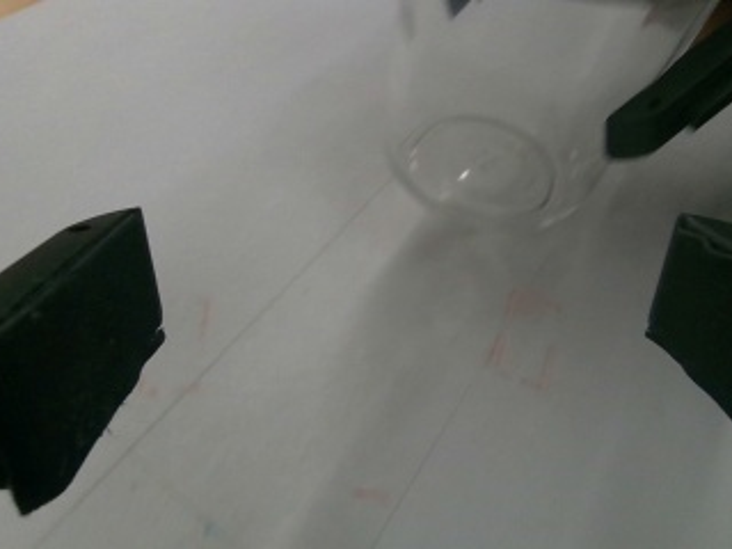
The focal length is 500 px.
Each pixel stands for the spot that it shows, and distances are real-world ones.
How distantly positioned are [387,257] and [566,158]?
131 mm

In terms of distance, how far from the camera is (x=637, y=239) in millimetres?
256

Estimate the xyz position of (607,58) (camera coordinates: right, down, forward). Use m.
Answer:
(0.174, -0.156, 0.352)

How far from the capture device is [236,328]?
0.717 ft

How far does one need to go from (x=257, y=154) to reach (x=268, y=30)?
0.130 meters

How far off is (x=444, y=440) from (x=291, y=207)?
0.139 m

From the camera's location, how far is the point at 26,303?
0.061 meters

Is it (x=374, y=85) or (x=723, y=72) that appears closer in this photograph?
(x=723, y=72)

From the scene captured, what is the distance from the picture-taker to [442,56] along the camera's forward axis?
346 millimetres

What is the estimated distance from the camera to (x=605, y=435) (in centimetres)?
19.7

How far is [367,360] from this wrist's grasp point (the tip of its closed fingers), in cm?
11.2

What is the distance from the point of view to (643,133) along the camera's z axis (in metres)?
0.132

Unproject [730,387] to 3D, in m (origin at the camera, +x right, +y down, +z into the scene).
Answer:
(0.053, 0.017, 0.071)

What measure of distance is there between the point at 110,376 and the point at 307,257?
0.566ft

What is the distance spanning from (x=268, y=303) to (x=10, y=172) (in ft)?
0.548

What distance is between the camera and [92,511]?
0.573ft

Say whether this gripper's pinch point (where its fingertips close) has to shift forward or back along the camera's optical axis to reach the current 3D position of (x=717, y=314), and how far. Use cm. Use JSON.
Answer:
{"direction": "back", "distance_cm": 3.6}

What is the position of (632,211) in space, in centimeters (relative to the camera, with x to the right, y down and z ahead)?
(14.6, -3.4, 26.8)

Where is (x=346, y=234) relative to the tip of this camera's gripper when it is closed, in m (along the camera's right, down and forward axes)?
(-0.016, -0.016, 0.143)

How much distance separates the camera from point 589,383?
8.24 inches

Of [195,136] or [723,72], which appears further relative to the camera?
[195,136]

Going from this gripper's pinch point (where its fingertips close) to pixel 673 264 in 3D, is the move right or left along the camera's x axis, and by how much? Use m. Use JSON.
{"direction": "right", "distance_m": 0.043}

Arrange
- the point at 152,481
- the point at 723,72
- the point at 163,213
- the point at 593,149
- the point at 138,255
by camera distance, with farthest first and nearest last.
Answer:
the point at 593,149 → the point at 163,213 → the point at 152,481 → the point at 723,72 → the point at 138,255

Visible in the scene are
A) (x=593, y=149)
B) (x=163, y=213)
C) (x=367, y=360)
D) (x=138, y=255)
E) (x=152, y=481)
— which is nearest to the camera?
(x=138, y=255)

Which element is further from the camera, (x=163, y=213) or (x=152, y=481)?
(x=163, y=213)

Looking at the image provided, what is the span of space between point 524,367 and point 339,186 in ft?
0.438

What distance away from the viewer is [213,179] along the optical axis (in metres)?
0.270
